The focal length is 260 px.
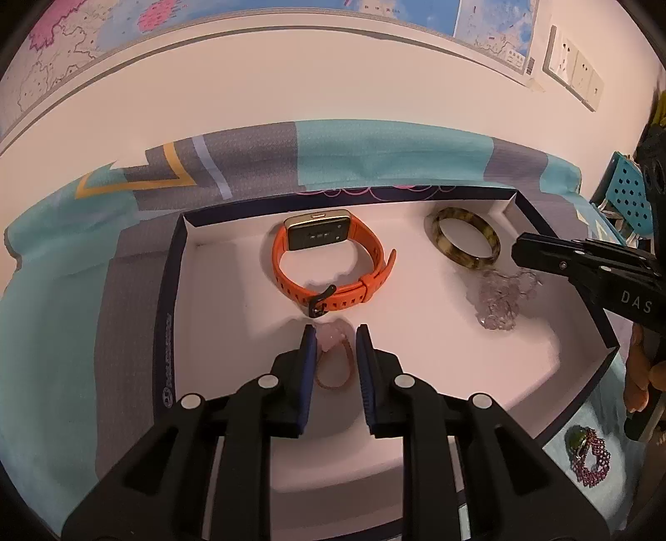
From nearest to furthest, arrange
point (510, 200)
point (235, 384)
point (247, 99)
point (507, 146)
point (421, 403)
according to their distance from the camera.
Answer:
point (421, 403) → point (235, 384) → point (247, 99) → point (510, 200) → point (507, 146)

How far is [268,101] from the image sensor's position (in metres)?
0.187

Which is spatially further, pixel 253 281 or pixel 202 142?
pixel 202 142

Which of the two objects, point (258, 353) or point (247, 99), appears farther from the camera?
point (247, 99)

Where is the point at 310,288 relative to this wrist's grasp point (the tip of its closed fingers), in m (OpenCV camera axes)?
(-0.014, -0.023, 0.019)

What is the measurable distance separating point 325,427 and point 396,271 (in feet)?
0.338

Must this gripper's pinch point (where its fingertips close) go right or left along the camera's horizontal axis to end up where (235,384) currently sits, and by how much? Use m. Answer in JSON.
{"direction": "left", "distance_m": 0.049}

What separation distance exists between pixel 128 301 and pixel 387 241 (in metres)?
0.185

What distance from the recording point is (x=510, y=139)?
27.5 cm

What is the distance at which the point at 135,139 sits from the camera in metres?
0.162

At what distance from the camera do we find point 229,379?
111 mm

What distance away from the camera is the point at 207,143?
18.4 centimetres

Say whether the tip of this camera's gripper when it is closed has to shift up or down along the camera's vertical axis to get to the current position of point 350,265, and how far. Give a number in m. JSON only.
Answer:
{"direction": "up", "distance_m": 0.036}

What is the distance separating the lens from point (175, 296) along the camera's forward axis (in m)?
0.118

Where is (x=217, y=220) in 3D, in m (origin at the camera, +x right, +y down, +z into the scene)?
(-0.077, -0.031, 0.153)

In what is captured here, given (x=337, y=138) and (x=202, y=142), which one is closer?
(x=202, y=142)

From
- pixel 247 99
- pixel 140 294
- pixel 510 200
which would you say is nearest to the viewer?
pixel 140 294

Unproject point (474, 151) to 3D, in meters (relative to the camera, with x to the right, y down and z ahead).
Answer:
(0.174, -0.146, 0.260)

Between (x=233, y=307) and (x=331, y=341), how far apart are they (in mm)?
58

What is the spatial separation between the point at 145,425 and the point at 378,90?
314 mm

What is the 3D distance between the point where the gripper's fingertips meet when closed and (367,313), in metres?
0.024

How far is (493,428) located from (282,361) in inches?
3.10

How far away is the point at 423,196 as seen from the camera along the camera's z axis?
0.184 meters

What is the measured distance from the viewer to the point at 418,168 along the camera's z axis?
260 mm

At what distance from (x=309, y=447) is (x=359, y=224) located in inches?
5.11

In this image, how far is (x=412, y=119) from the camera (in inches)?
9.20

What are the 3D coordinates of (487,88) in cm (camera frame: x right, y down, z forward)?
(18.5, -21.8, 21.1)
